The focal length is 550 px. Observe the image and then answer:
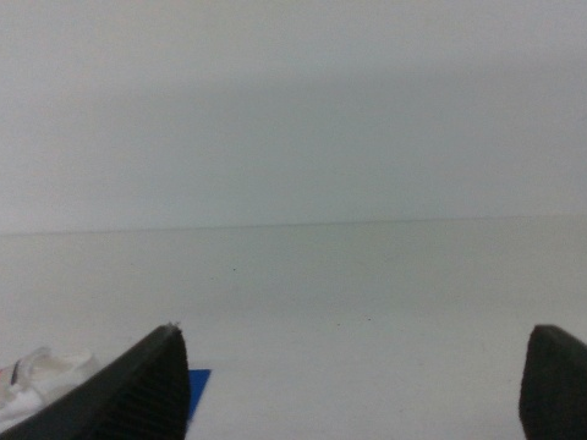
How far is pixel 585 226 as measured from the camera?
581mm

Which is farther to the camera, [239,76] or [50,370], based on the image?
[239,76]

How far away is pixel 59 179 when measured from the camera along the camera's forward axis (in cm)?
68.6

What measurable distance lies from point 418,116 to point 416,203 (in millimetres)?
102

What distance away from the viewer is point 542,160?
0.59m

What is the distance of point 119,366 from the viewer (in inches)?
3.85

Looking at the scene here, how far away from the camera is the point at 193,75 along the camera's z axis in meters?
0.60

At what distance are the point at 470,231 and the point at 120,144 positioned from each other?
1.348 feet

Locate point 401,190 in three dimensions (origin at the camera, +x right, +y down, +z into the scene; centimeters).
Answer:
(12.4, -3.4, 62.8)

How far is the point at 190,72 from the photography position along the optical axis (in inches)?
23.69

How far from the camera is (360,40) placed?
562mm

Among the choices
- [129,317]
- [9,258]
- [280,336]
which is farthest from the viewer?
[9,258]

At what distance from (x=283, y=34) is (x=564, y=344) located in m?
0.52

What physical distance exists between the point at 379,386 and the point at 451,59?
34.1 centimetres

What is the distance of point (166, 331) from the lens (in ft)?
0.37

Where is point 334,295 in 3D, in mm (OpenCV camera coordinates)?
(39, 71, 519)

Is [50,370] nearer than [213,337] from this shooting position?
Yes
